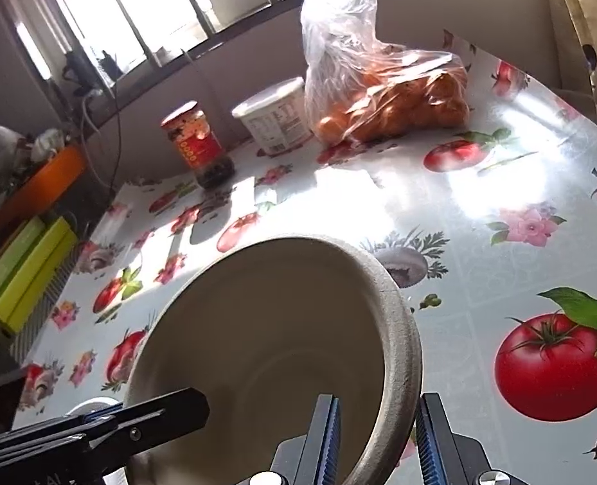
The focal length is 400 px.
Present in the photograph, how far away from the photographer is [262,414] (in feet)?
0.567

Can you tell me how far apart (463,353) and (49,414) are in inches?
18.75

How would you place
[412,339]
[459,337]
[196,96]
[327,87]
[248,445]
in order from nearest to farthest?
[412,339]
[248,445]
[459,337]
[327,87]
[196,96]

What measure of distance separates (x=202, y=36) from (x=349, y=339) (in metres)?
0.764

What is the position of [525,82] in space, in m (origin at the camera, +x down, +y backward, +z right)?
(-0.197, -0.376, 0.248)

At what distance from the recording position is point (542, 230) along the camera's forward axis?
0.242 metres

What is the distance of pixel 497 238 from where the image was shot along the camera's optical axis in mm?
257

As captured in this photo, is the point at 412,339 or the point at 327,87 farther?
the point at 327,87

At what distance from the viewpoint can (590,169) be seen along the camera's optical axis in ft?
0.850

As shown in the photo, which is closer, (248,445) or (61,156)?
(248,445)

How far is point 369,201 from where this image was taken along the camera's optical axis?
37.4 centimetres

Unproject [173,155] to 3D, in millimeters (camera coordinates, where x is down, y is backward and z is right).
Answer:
(-197, -840, -281)

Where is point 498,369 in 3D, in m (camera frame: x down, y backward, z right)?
(0.067, -0.184, 0.106)

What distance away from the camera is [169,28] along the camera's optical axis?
728mm

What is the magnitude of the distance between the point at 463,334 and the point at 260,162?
0.467 metres

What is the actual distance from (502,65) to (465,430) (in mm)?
452

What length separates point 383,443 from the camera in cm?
9.1

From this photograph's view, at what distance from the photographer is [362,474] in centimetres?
8.8

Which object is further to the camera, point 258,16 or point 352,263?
point 258,16

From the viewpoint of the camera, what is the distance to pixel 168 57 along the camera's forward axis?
750 mm

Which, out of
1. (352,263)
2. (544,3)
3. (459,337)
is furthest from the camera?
(544,3)

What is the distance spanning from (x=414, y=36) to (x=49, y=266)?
826mm

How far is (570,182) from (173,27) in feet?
2.588
